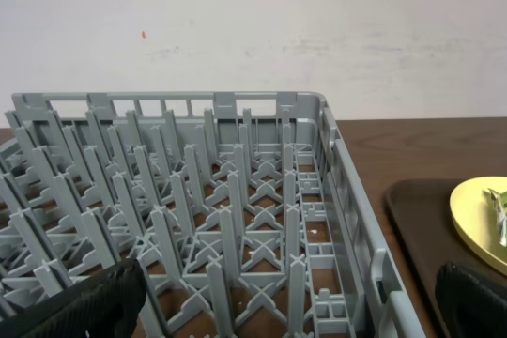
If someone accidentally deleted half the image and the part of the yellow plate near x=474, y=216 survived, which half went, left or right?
left
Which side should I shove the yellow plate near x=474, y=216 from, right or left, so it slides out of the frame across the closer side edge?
left
